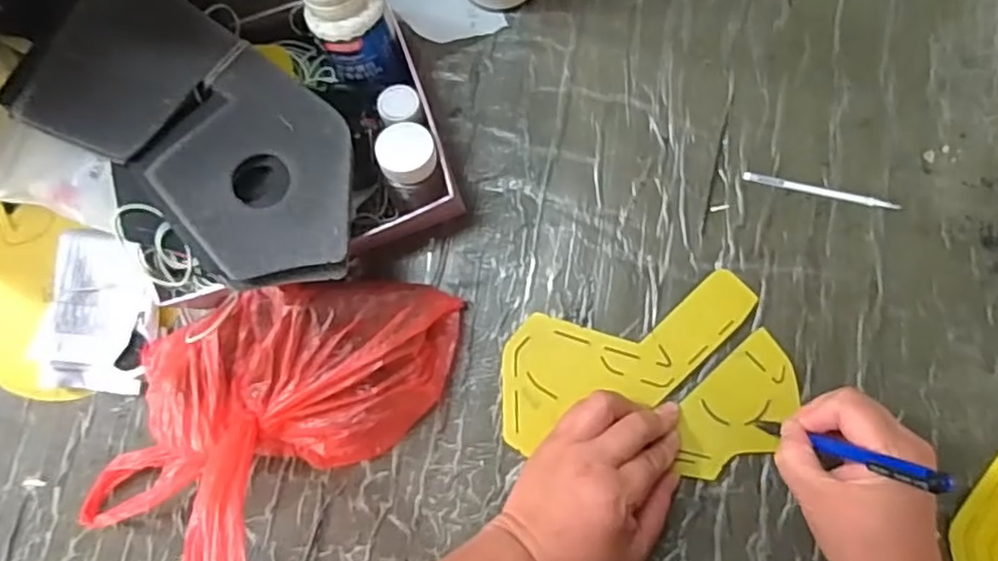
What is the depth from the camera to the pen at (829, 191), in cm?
47.5
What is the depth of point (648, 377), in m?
0.45
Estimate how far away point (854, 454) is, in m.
0.37
